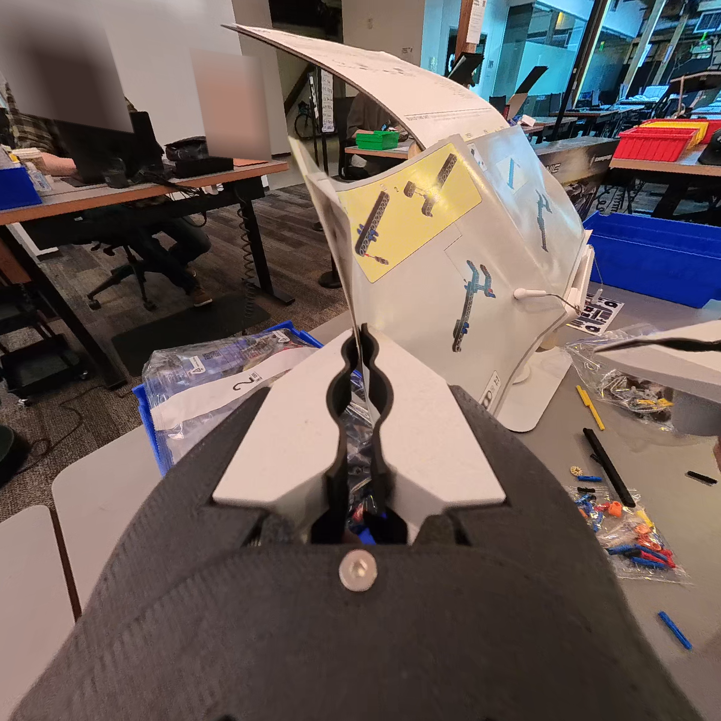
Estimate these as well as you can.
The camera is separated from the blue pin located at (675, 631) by 0.251 meters.
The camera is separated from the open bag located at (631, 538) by 0.305 meters.
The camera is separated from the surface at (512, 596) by 0.046 meters.
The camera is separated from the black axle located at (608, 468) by 0.353 meters.
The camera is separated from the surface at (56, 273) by 2.507 meters.
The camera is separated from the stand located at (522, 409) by 0.433 meters.
